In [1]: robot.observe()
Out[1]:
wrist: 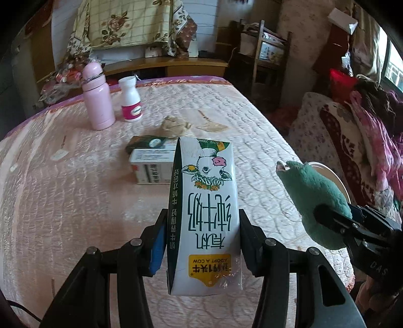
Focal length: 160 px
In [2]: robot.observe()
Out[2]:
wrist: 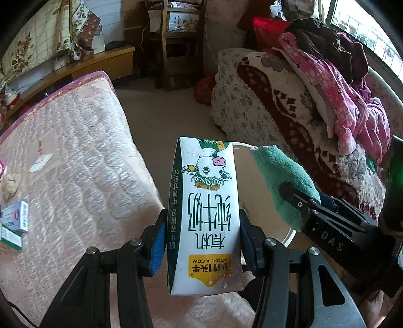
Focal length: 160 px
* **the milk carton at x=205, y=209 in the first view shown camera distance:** 9.6 cm
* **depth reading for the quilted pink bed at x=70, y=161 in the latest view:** 18.0 cm
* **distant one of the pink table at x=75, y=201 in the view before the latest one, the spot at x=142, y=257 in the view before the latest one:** the pink table at x=75, y=201 in the view before the latest one
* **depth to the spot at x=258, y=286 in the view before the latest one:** 14.8 cm
